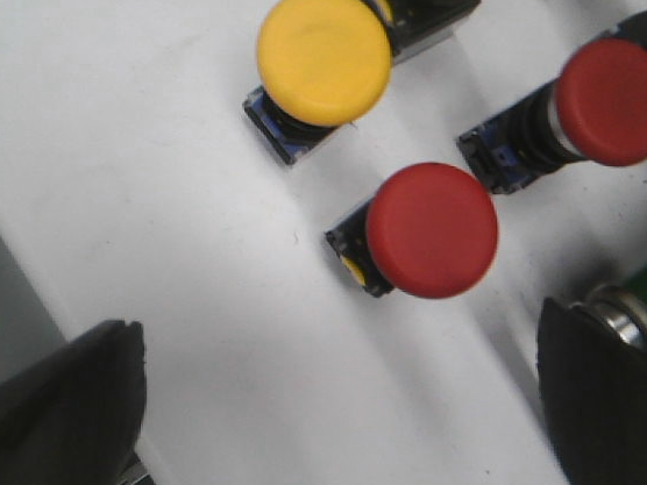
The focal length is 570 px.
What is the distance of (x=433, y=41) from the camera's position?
8.82 inches

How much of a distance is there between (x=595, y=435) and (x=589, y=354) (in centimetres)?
1.2

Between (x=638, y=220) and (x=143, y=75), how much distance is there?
0.707 feet

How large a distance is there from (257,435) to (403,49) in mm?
156

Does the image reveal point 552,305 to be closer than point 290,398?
Yes

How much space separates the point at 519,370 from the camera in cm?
23.9

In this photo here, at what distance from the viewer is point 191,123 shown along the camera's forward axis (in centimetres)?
22.3

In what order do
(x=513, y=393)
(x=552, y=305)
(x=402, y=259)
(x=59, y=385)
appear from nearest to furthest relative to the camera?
(x=59, y=385), (x=552, y=305), (x=402, y=259), (x=513, y=393)

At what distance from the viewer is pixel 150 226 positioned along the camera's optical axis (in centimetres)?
21.9

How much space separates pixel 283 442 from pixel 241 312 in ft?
0.17

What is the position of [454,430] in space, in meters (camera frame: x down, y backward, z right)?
(0.077, -0.234, 0.053)

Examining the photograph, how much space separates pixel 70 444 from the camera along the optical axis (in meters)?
0.08

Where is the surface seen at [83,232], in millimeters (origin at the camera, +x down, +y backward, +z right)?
(-4, -215, -89)

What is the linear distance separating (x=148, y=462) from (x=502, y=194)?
174mm

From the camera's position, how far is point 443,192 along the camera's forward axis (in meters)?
0.16

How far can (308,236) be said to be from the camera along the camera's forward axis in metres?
0.23

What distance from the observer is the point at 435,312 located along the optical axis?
0.772ft

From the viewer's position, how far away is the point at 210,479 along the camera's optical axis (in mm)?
219

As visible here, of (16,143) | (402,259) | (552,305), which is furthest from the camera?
(16,143)

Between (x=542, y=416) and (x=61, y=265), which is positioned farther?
(x=542, y=416)

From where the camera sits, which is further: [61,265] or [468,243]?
[61,265]

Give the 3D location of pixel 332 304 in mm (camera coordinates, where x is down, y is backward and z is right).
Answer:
(25, -229, 4)

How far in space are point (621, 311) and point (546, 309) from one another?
84mm
